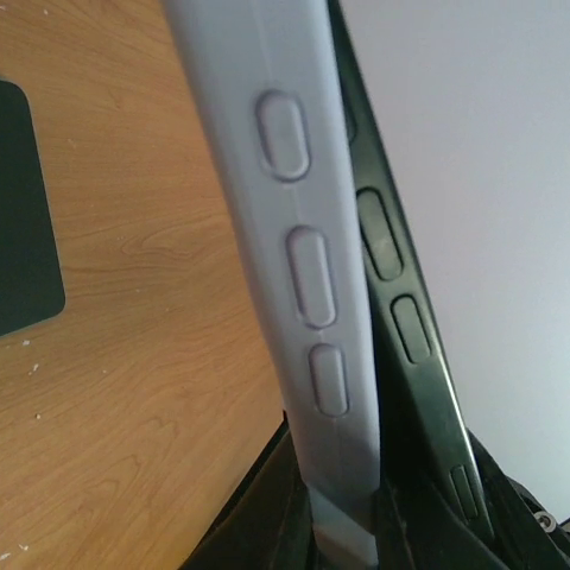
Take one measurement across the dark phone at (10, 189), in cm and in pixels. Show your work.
Real size ≈ 14.8 cm
Endpoints: (10, 83), (10, 331)
Size in the image = 331 - 83 = 248 px
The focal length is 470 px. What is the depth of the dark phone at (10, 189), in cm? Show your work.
Depth = focal length × real size / size in the image = 470 × 14.8 / 248 = 28.0 cm
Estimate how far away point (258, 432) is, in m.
0.649
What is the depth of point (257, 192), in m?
0.051
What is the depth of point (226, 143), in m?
0.049
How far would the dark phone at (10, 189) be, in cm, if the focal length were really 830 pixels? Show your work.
Depth = focal length × real size / size in the image = 830 × 14.8 / 248 = 49.5 cm
